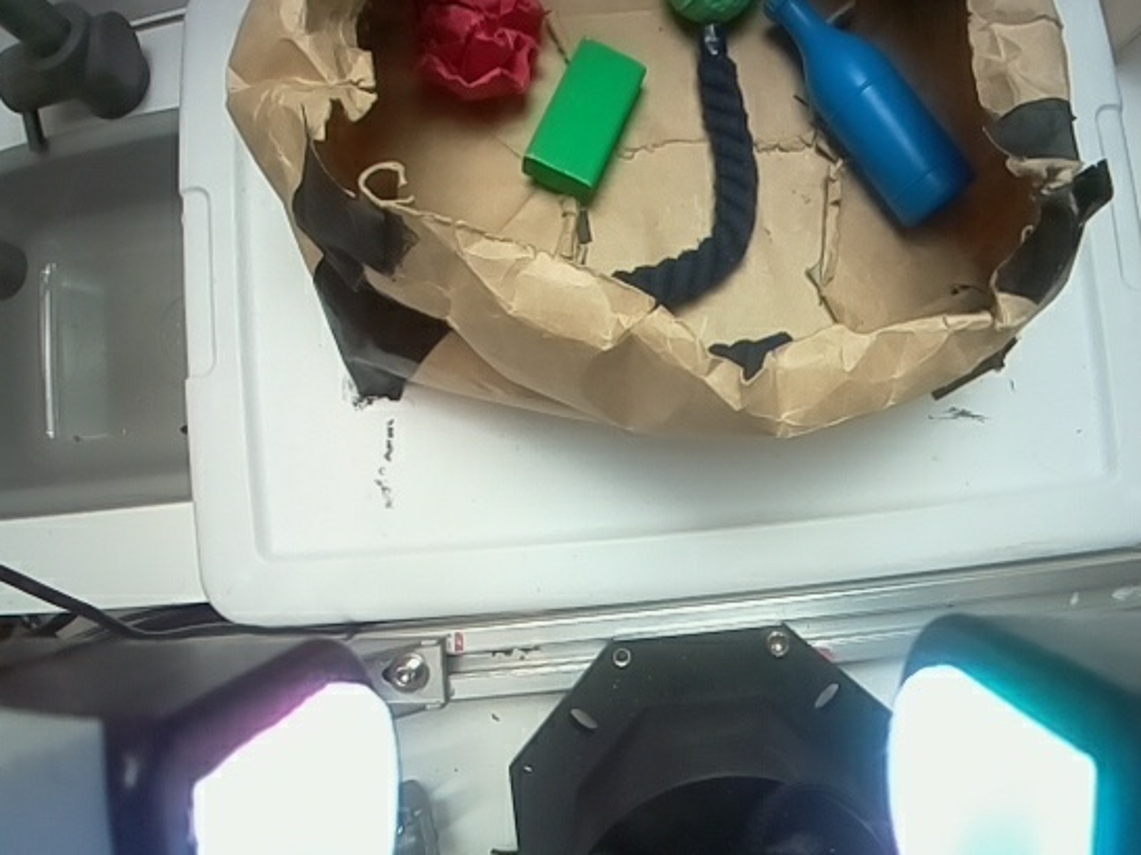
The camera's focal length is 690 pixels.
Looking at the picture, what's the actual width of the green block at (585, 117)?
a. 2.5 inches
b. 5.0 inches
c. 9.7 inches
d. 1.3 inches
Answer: d. 1.3 inches
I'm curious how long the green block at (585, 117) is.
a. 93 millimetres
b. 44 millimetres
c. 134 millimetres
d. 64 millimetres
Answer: d. 64 millimetres
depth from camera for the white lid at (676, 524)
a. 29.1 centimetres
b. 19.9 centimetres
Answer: a. 29.1 centimetres
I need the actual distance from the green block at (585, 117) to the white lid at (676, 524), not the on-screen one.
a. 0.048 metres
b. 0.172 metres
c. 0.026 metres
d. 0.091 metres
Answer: b. 0.172 metres
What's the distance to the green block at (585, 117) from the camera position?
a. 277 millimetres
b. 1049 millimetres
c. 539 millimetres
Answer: a. 277 millimetres
